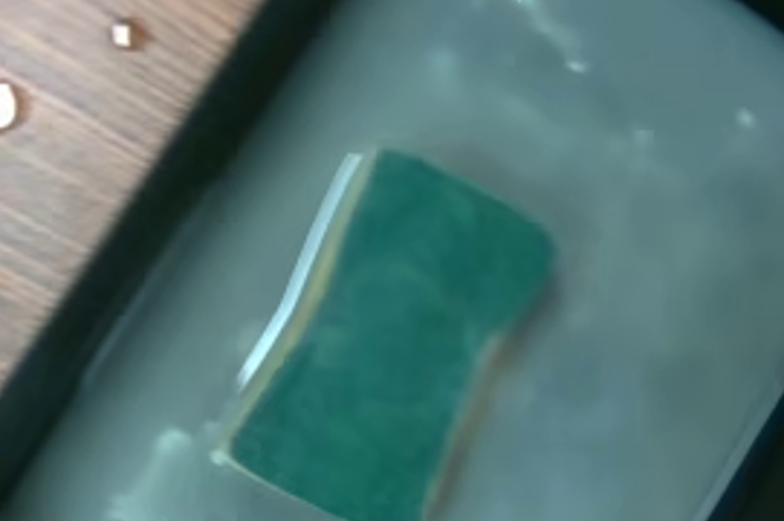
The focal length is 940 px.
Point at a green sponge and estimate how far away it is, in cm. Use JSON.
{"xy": [432, 259], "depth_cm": 23.7}
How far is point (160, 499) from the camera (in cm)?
25.6
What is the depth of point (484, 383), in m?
0.269
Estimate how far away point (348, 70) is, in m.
0.263
